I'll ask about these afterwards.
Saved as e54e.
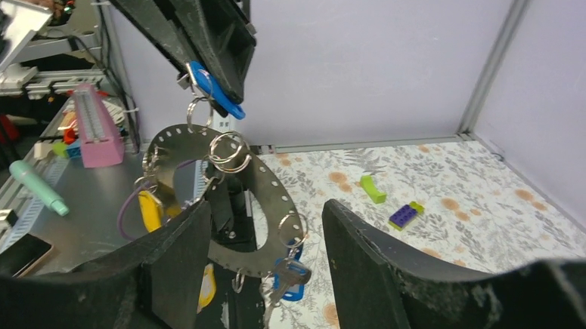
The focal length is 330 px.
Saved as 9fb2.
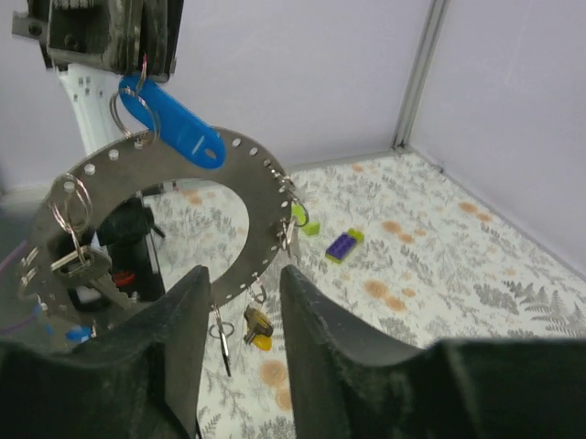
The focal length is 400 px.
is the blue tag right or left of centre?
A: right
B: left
B: left
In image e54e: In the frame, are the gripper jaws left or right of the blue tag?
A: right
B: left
A: right
